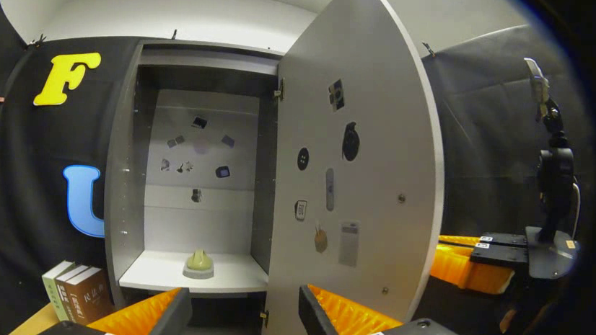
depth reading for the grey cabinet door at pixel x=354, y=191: 26 cm.
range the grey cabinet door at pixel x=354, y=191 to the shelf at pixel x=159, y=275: 46 cm.
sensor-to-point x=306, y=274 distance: 32 cm.
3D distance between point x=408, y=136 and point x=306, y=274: 27 cm.
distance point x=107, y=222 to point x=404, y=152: 50 cm.
